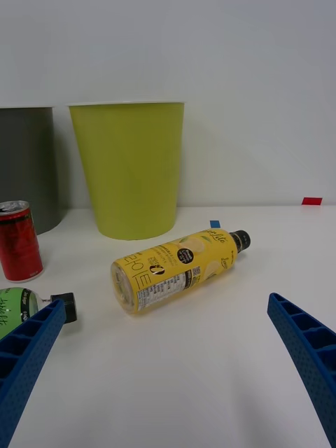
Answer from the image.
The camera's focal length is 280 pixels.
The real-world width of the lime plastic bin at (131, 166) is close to 16.5 cm.
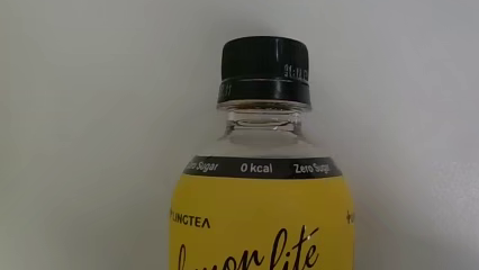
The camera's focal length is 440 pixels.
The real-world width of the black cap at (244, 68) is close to 2.8 cm.
